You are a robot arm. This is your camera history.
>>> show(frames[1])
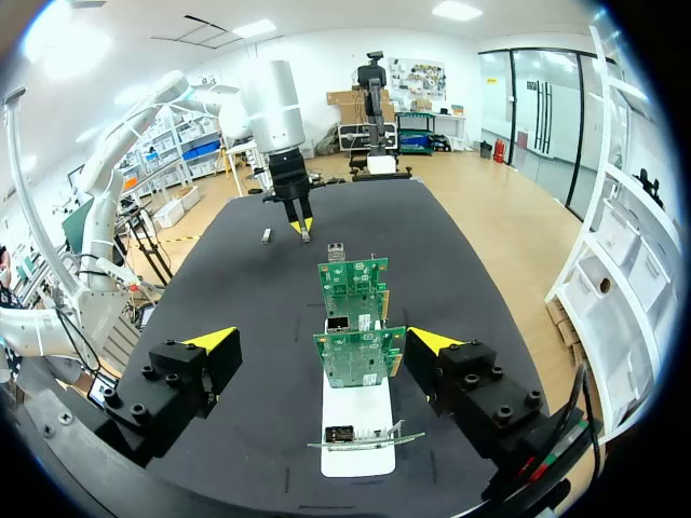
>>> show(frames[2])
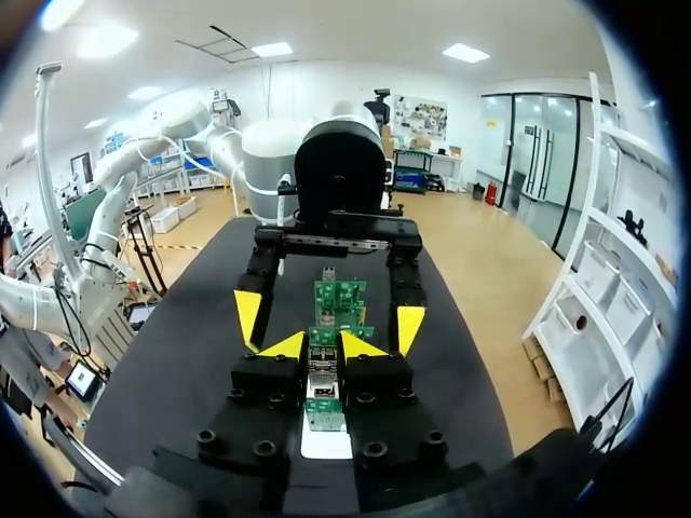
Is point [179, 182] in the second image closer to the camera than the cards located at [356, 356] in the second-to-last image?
no
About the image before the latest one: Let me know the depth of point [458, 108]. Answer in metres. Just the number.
3.28
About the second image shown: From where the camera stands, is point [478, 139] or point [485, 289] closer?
point [485, 289]
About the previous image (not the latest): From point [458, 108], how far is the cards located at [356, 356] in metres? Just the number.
4.90
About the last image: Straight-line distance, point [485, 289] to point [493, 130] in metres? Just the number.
3.87
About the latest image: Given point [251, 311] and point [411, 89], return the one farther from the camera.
point [411, 89]
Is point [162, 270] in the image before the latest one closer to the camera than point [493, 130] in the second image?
yes
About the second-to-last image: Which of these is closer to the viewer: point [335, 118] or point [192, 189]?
point [192, 189]
